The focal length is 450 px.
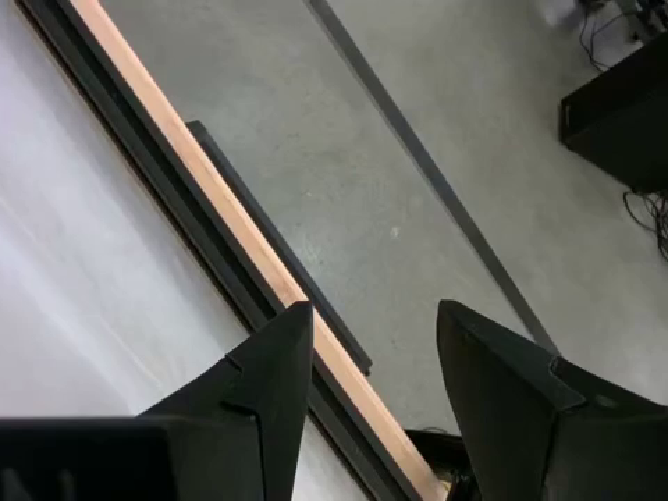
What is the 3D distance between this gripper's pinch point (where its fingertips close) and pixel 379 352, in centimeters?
119.2

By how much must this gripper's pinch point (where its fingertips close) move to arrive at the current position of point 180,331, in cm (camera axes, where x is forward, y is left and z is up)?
(12.9, 9.3, -2.5)

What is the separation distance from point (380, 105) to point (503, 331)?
1.593 metres

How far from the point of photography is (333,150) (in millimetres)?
1425

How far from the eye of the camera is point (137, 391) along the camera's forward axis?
22.1cm

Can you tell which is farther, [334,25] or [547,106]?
[547,106]

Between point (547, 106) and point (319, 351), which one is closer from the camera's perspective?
point (319, 351)

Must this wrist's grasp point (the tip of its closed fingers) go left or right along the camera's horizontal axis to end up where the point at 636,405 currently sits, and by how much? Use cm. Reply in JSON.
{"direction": "right", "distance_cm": 2.8}

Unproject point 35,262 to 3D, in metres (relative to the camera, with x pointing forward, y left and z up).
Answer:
(0.219, 0.143, -0.006)

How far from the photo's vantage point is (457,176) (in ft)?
5.406

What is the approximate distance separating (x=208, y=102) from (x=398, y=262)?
2.376ft

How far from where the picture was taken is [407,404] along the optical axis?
1.257m

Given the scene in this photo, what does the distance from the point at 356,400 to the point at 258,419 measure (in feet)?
0.694

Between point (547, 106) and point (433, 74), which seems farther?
point (547, 106)

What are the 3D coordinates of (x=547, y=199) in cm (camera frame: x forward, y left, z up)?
(184.9, -87.9, 21.0)

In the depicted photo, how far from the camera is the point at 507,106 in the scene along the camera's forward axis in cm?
192.5

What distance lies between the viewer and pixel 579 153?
6.670ft

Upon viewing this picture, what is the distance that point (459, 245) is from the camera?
154.1 cm

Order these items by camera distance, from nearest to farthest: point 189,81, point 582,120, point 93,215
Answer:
point 93,215 < point 189,81 < point 582,120

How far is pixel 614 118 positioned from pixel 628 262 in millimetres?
630

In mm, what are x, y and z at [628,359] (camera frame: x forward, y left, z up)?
(1772, -1168, -433)

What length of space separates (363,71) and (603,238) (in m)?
1.260

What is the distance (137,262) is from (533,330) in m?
1.587

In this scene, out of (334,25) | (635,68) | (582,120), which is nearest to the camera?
(334,25)

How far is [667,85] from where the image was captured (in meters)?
1.623

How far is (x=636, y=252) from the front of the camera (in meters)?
2.025

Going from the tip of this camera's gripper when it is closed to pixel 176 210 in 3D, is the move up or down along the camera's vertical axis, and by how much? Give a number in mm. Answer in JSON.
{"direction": "up", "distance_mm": 39}
